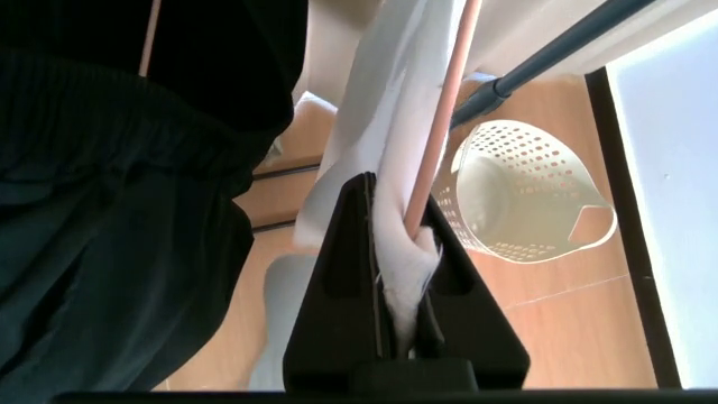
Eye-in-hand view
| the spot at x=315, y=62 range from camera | 974 millimeters |
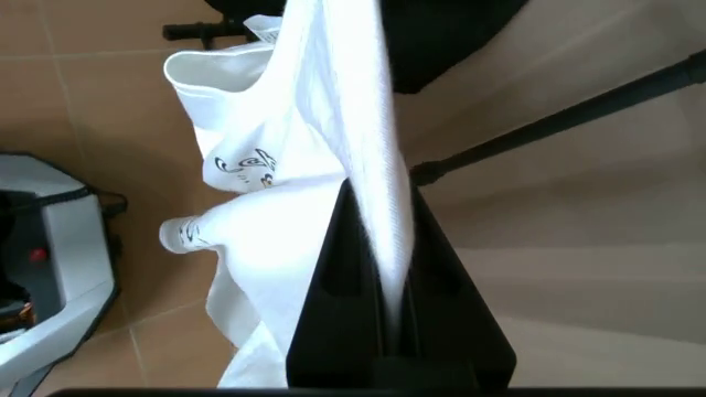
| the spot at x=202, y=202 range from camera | 1169 millimeters |
